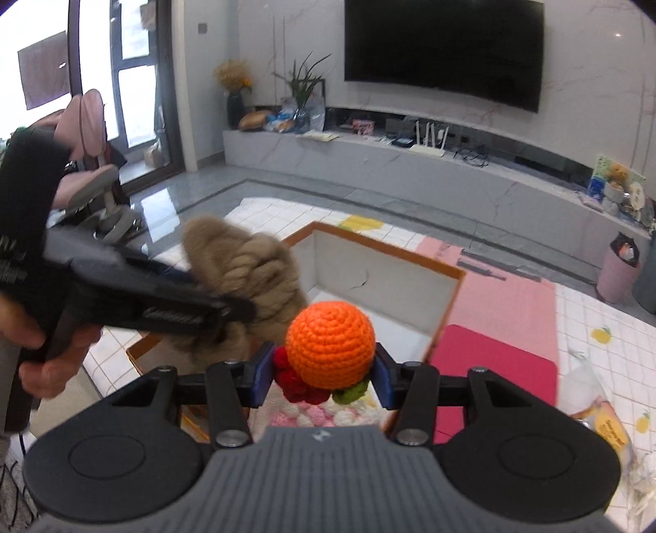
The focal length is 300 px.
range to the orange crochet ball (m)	0.11
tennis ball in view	no
